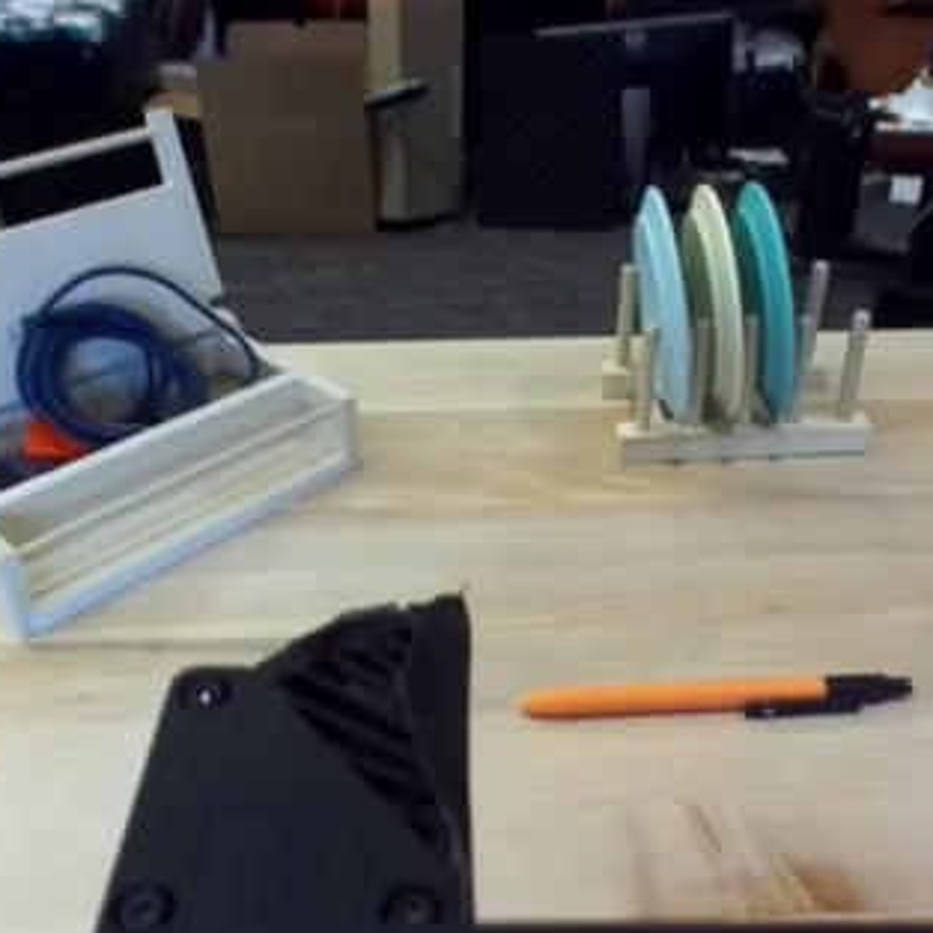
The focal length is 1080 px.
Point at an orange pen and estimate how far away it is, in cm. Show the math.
Pixel: (785, 696)
Opposite edges: (522, 707), (910, 692)
Apparent size = √((910 − 522)² + (707 − 692)²) = 388 px
Real size ≈ 14.6 cm
Depth = focal length × real size ÷ apparent size = 1080 × 14.6 ÷ 388 = 40.6 cm
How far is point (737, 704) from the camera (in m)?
0.407
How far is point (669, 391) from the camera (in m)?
0.524
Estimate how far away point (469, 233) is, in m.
3.174
